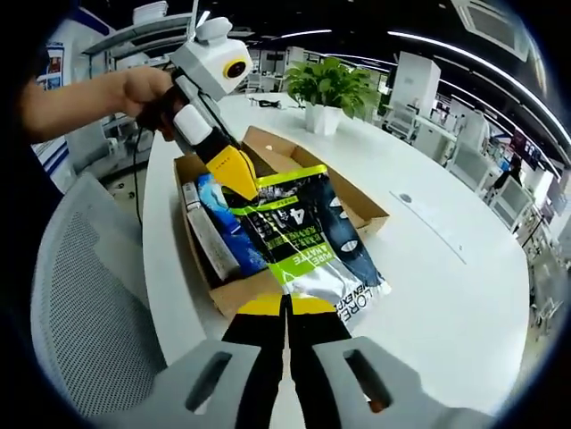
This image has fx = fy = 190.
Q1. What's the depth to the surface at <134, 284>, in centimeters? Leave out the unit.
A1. 21.6

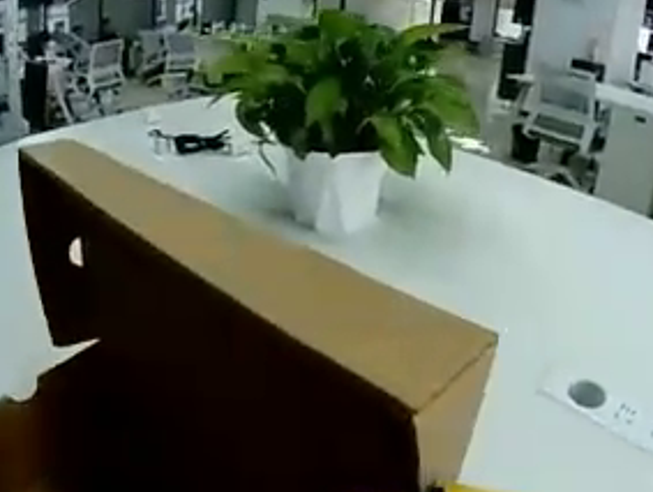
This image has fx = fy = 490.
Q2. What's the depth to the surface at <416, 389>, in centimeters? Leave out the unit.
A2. 8.8

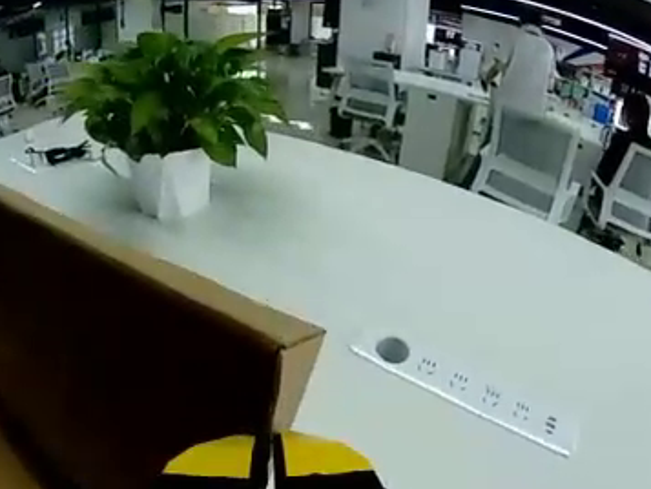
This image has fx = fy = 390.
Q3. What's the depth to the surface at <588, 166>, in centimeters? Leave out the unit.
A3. 197.3

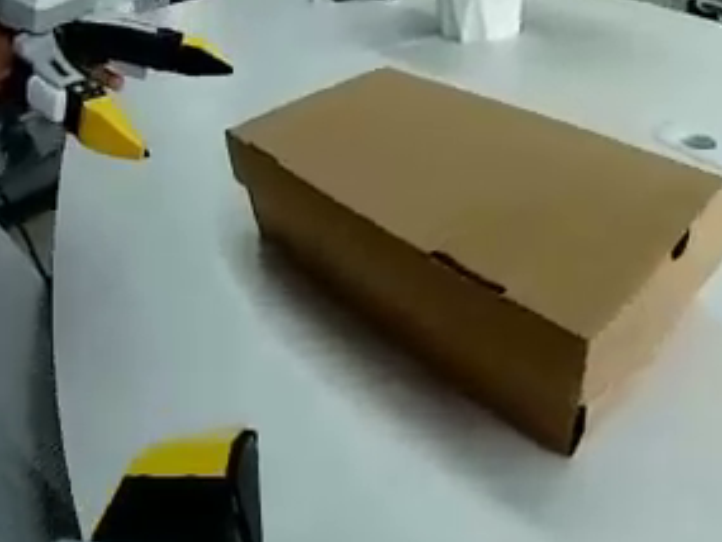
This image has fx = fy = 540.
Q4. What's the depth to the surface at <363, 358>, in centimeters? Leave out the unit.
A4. 31.7

